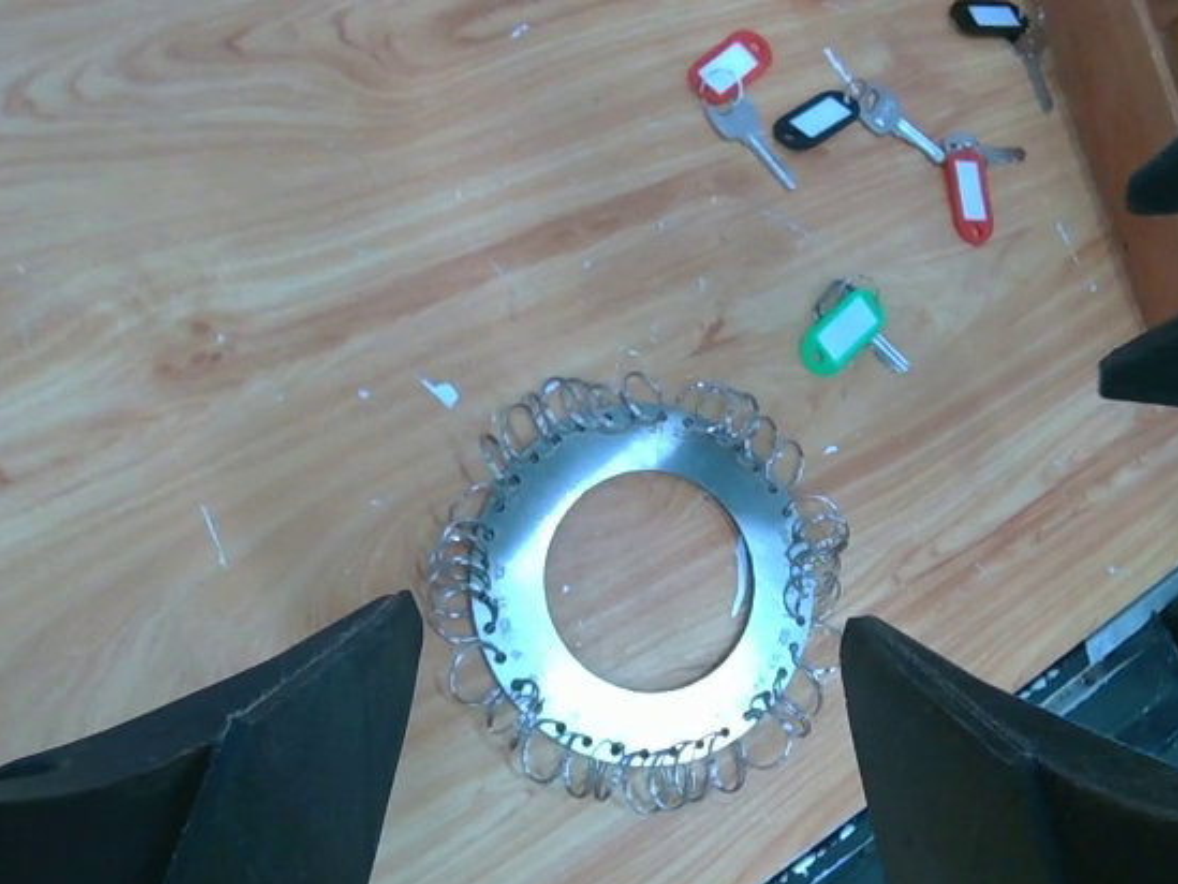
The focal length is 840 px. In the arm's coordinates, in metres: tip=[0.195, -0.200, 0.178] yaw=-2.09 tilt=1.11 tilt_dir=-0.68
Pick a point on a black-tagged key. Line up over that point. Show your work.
Black-tagged key: pixel (827, 112)
Where the gripper would land: (485, 660)
Error right in the image ≈ 0.139 m
Error up in the image ≈ 0.255 m
Image right, in the arm's axes = (cos(yaw), sin(yaw)) = (cos(-2.09), sin(-2.09)) = (-0.496, -0.868)
Image up, in the arm's axes = (-sin(yaw), cos(yaw)) = (0.868, -0.496)
Move = error right × image right + error up × image up = 0.139 × (-0.496, -0.868) + 0.255 × (0.868, -0.496) = (0.152, -0.247) m
Goal = tip + move = (0.195, -0.200) + (0.152, -0.247) = (0.347, -0.447) m
Distance to move = √(0.152² + (-0.247)²) = 0.290 m
Lined up already (within 0.02 m)? 0.290 ≥ 0.02, so no
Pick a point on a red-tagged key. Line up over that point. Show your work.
Red-tagged key: pixel (741, 54)
Where the gripper would land: (485, 660)
Error right in the image ≈ 0.096 m
Error up in the image ≈ 0.274 m
Image right, in the arm's axes = (cos(yaw), sin(yaw)) = (cos(-2.09), sin(-2.09)) = (-0.496, -0.868)
Image up, in the arm's axes = (-sin(yaw), cos(yaw)) = (0.868, -0.496)
Move = error right × image right + error up × image up = 0.096 × (-0.496, -0.868) + 0.274 × (0.868, -0.496) = (0.190, -0.219) m
Goal = tip + move = (0.195, -0.200) + (0.190, -0.219) = (0.385, -0.419) m
Distance to move = √(0.190² + (-0.219)²) = 0.290 m
Lined up already (within 0.02 m)? 0.290 ≥ 0.02, so no
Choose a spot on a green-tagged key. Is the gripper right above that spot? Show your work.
Green-tagged key: pixel (852, 316)
Where the gripper would land: (485, 660)
Error right in the image ≈ 0.151 m
Error up in the image ≈ 0.157 m
Image right, in the arm's axes = (cos(yaw), sin(yaw)) = (cos(-2.09), sin(-2.09)) = (-0.496, -0.868)
Image up, in the arm's axes = (-sin(yaw), cos(yaw)) = (0.868, -0.496)
Move = error right × image right + error up × image up = 0.151 × (-0.496, -0.868) + 0.157 × (0.868, -0.496) = (0.061, -0.209) m
Goal = tip + move = (0.195, -0.200) + (0.061, -0.209) = (0.256, -0.409) m
Distance to move = √(0.061² + (-0.209)²) = 0.218 m
Lined up (within 0.02 m)? 0.218 ≥ 0.02, so no
